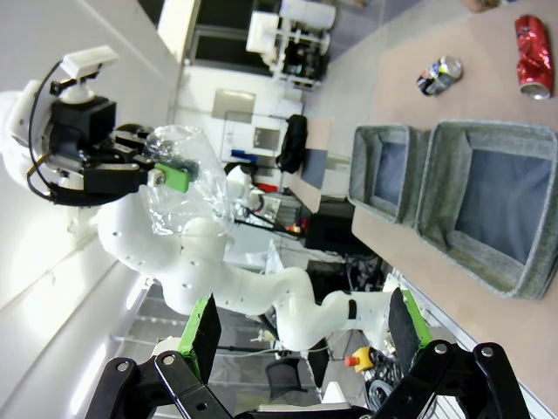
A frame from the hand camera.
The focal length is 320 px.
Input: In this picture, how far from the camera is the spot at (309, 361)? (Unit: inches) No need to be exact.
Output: Around 101 in
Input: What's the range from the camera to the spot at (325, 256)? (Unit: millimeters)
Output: Around 3177 mm
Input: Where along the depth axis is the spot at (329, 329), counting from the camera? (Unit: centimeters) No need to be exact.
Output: Around 81 cm
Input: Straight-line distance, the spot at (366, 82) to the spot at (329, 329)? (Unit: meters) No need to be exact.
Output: Around 3.00 m
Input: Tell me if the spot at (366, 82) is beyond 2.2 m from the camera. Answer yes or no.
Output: Yes
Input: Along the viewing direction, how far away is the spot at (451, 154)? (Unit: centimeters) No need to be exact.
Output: Around 54 cm
